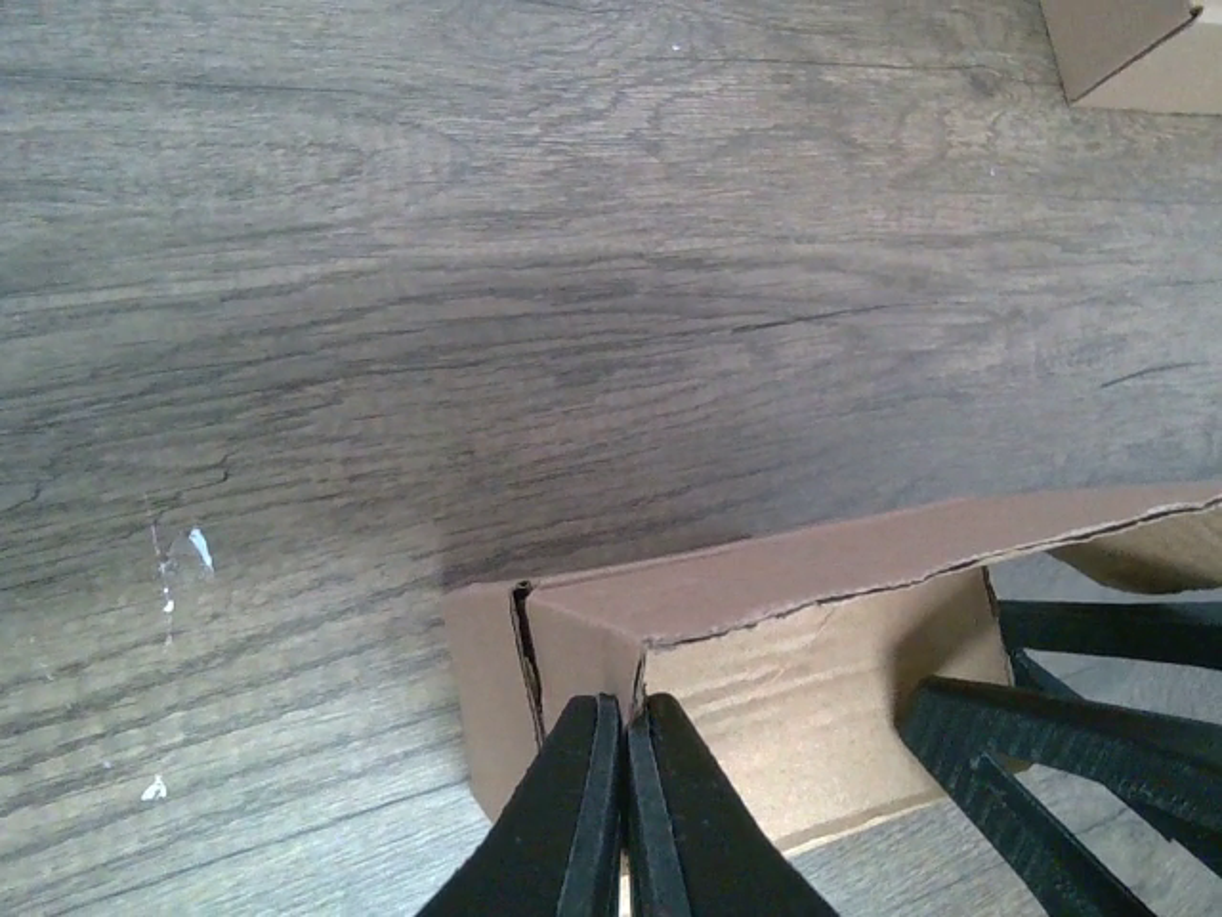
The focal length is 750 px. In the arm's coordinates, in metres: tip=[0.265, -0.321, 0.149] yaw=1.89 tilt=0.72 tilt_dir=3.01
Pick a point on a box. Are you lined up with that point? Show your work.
Box: pixel (791, 640)
Where the gripper would land, going straight down: (471, 677)
Offset right in the picture ≈ 0.051 m
Offset up in the picture ≈ 0.011 m
Picture right, in the arm's axes = (cos(yaw), sin(yaw)) = (cos(1.89), sin(1.89)) = (-0.314, 0.949)
Picture up, in the arm's axes = (-sin(yaw), cos(yaw)) = (-0.949, -0.314)
Move = offset right × picture right + offset up × picture up = 0.051 × (-0.314, 0.949) + 0.011 × (-0.949, -0.314) = (-0.026, 0.045) m
Target = tip + move = (0.265, -0.321) + (-0.026, 0.045) = (0.239, -0.276) m
Distance to move = √((-0.026)² + 0.045²) = 0.052 m
Lined up (within 0.02 m)? 0.052 ≥ 0.02, so no
